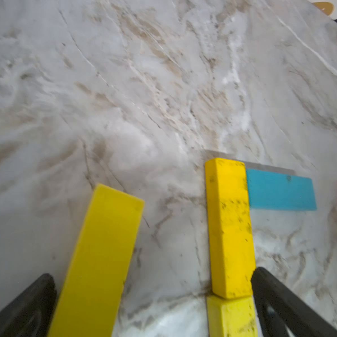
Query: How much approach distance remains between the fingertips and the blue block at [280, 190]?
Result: 3.1 inches
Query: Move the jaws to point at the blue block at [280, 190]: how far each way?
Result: right by 4.6 inches, up by 0.1 inches
